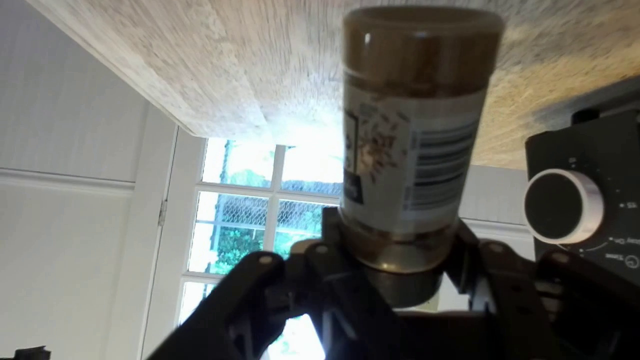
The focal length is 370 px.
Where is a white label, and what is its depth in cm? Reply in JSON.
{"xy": [410, 135], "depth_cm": 10.0}
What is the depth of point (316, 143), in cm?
41.0
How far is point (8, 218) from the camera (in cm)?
145.9
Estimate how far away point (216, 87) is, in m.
0.278
